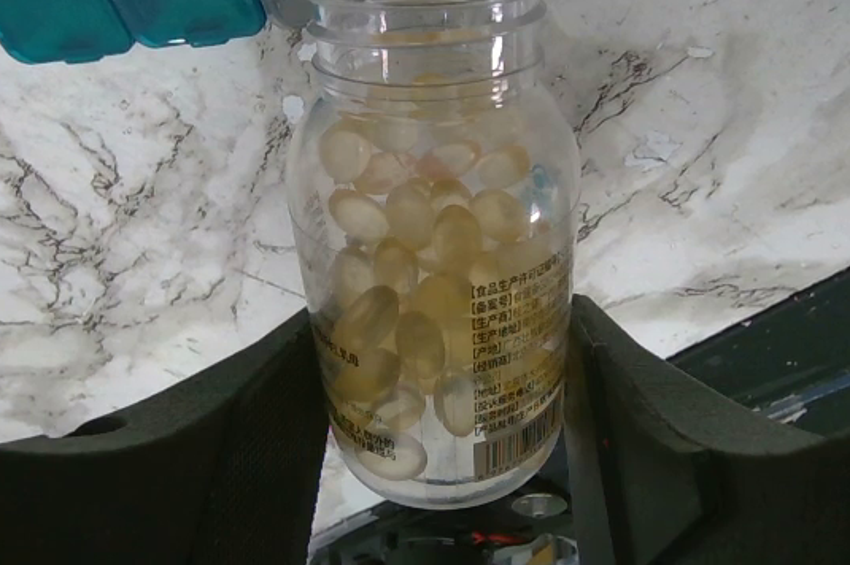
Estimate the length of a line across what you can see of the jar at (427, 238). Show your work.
Physical span ≈ 4.7 cm
Opposite edges: (296, 238), (572, 238)
Span in the image = 572 - 296 = 276 px
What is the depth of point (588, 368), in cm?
10.9
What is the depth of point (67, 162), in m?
0.180
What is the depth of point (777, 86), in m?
0.158
